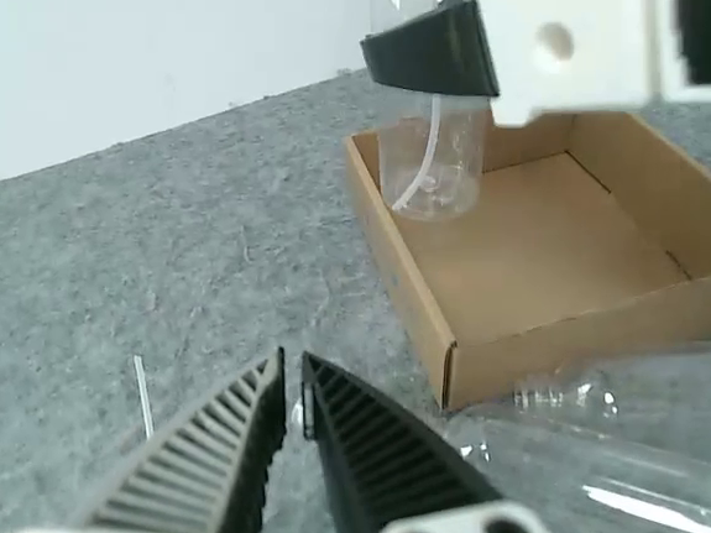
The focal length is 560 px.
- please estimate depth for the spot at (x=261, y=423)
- 10.4 centimetres
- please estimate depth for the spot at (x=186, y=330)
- 34.4 centimetres
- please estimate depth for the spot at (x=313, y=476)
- 25.0 centimetres
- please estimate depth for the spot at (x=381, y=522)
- 8.1 centimetres
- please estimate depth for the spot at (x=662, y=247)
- 33.2 centimetres
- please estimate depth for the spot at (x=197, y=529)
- 7.7 centimetres
